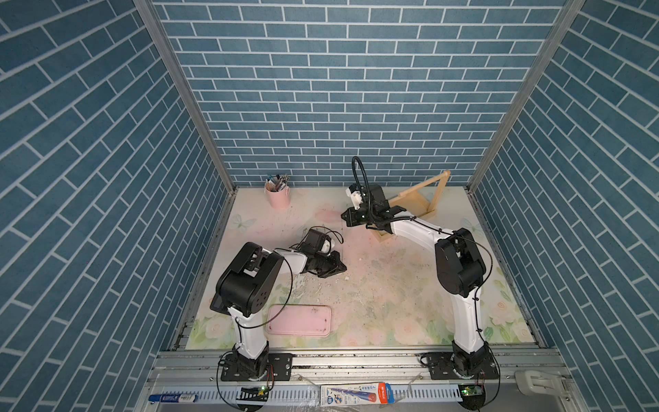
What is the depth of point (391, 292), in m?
0.907
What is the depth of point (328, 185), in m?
1.260
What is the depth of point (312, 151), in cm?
111.1
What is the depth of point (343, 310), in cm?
86.5
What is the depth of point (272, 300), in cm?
88.5
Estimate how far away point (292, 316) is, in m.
0.824
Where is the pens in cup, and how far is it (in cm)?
(279, 182), 102.3 cm
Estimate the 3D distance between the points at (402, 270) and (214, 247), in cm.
78.0
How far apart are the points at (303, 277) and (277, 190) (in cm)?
38.0
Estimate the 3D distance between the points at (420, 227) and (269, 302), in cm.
58.5
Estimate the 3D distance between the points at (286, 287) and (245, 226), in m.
0.346
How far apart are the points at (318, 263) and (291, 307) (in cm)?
17.2
